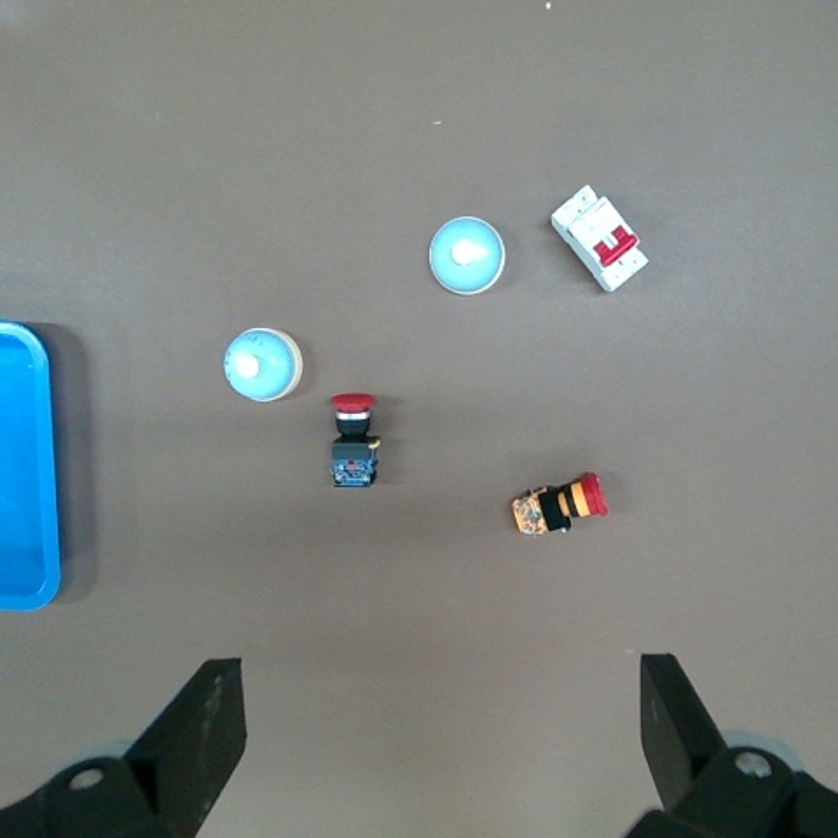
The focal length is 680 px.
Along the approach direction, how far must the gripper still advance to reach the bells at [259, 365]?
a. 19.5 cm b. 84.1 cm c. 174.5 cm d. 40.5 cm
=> d
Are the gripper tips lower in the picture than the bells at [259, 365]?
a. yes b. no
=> a
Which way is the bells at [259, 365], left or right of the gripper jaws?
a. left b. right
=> a
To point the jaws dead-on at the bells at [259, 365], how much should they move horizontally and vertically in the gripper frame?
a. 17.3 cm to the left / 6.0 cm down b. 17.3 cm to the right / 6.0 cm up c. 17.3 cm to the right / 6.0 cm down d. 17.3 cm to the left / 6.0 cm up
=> d
